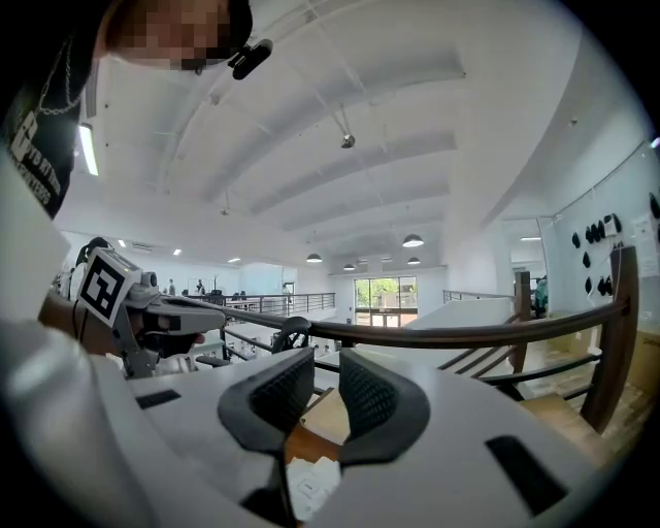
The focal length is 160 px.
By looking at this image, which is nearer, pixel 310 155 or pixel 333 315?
pixel 310 155

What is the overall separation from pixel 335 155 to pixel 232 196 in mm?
2892

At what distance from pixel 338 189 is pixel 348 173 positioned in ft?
2.128

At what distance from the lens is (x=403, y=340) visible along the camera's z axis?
1.818ft

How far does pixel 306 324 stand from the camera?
2.145ft

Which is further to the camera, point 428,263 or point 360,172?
point 428,263

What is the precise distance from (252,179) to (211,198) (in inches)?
53.88

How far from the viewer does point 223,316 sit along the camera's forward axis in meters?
0.186

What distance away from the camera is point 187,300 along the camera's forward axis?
0.185 metres

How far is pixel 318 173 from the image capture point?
3.162 metres

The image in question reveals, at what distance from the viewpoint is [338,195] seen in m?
3.874

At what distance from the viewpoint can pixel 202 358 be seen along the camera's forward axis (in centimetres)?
76.6

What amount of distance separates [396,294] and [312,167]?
5102mm

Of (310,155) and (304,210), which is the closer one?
(310,155)

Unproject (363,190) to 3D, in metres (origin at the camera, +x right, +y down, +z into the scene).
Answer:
(0.839, -2.021, 3.642)

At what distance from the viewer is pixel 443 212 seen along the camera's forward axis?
410.5 cm

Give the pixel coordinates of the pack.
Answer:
[309,486]

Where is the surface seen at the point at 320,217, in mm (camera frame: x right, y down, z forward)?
(-318, -1670, 4744)
